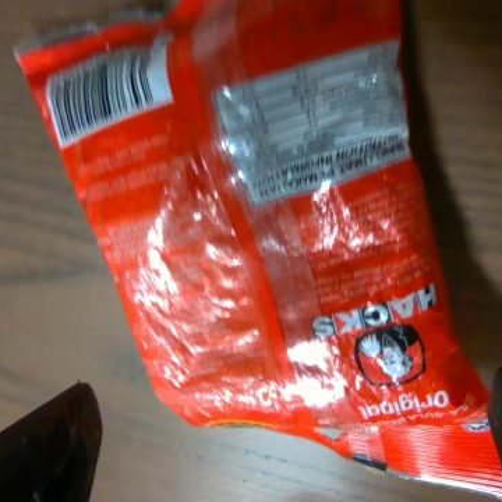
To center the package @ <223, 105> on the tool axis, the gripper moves 14 millimetres left and 58 millimetres up.
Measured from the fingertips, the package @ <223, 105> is 71 millimetres away.
